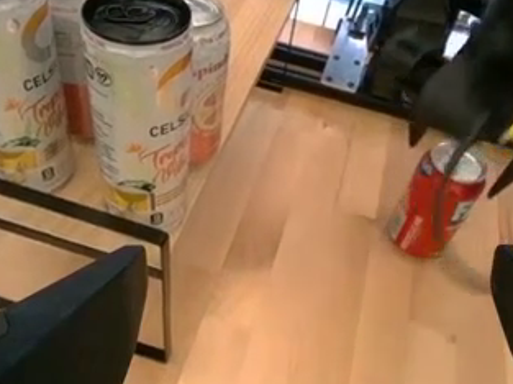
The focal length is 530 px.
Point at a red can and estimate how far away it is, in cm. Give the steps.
Location: (412, 225)
Endpoints: (408, 186), (466, 215)
Span in pixels = sqrt((466 - 408)^2 + (215 - 186)^2) = 65 px
Actual span ≈ 6.0 cm
Depth = focal length * actual span / span in pixels = 530 * 6.0 / 65 = 48.9 cm
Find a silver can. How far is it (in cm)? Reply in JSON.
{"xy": [212, 32], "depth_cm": 33.6}
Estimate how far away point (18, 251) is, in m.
0.51
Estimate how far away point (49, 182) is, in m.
0.36
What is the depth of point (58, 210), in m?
0.33
